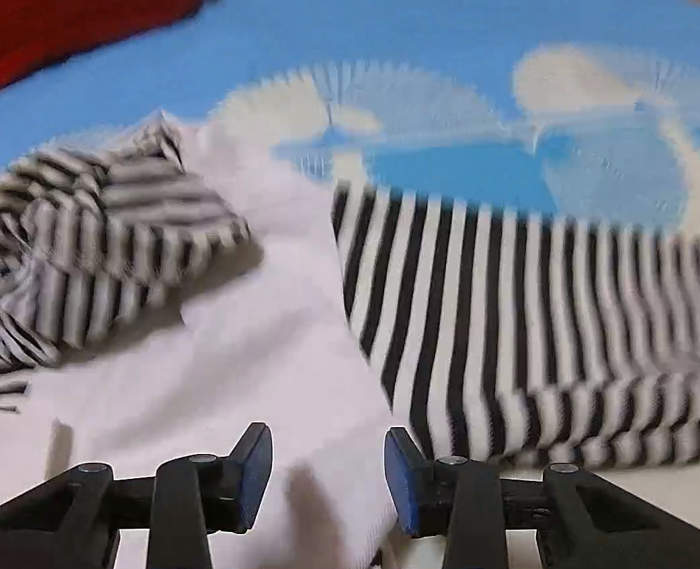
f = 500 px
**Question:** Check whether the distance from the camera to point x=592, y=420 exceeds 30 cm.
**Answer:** No

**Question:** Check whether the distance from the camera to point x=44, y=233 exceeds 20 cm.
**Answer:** Yes

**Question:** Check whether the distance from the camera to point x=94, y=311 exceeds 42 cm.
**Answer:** No

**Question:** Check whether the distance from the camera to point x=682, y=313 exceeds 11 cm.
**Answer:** Yes

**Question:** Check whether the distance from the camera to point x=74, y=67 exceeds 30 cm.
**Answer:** Yes

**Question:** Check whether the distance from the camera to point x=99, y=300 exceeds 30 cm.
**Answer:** No

